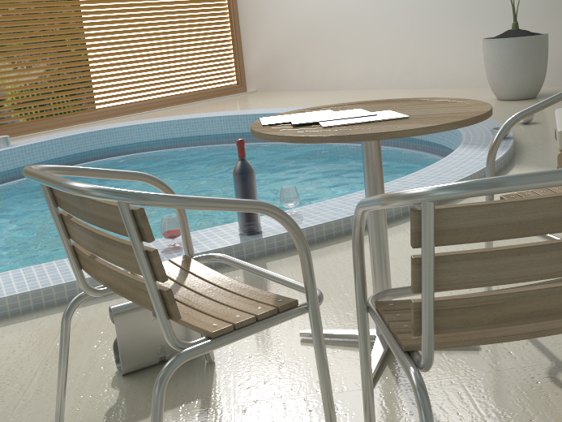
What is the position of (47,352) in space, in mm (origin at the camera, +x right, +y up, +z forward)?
(-786, -475, 2470)

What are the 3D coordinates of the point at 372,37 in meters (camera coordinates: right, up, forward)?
(1.23, 2.32, 9.51)

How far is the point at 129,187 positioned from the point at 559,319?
5.27 meters

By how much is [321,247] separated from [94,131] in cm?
506

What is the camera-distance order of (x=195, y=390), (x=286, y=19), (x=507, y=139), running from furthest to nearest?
(x=286, y=19), (x=507, y=139), (x=195, y=390)

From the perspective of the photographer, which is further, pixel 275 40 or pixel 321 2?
pixel 275 40

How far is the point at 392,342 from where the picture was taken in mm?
1472

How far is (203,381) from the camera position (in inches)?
84.8

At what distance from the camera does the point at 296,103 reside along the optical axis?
29.6 ft

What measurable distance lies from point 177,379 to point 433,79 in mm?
7572

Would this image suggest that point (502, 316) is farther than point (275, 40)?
No

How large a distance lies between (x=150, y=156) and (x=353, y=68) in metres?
3.46

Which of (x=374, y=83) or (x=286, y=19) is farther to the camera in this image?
(x=286, y=19)

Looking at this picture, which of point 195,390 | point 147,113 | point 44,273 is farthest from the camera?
point 147,113

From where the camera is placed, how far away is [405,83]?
9359 mm

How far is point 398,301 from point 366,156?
0.59 metres

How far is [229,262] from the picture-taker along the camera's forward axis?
210 centimetres

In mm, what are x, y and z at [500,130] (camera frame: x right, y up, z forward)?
(733, 269, 2371)

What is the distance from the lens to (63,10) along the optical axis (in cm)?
910

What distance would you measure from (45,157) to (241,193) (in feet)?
15.4

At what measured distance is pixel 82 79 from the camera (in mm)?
9389

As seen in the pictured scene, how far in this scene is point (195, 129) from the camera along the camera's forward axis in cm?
799

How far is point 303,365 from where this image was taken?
2181mm
